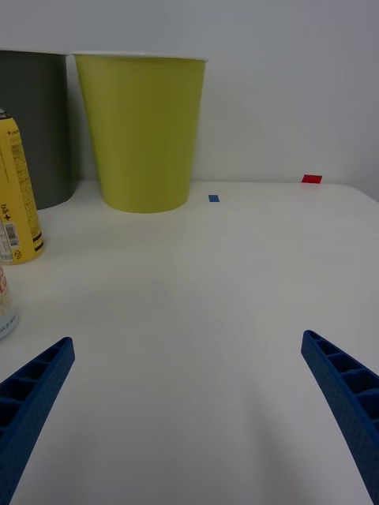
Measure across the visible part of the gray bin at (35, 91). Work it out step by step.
Real size ≈ 22.5 cm
Edge pixels: (30, 52), (41, 208)
Size in the image = √((41 - 30)² + (208 - 52)²) = 156 px
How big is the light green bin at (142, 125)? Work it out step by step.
Real size ≈ 22.5 cm
Edge pixels: (130, 211), (140, 55)
Size in the image = √((140 - 130)² + (211 - 55)²) = 156 px
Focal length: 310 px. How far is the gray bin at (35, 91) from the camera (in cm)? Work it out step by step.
Depth = focal length × real size / size in the image = 310 × 22.5 / 156 = 44.7 cm
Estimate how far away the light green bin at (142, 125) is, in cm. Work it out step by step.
Depth = focal length × real size / size in the image = 310 × 22.5 / 156 = 44.7 cm
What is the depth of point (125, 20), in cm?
51.8
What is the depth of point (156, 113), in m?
0.436
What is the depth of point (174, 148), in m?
0.481
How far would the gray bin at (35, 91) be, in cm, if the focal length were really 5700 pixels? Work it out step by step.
Depth = focal length × real size / size in the image = 5700 × 22.5 / 156 = 822.1 cm
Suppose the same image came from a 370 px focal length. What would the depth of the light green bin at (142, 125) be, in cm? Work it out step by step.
Depth = focal length × real size / size in the image = 370 × 22.5 / 156 = 53.4 cm
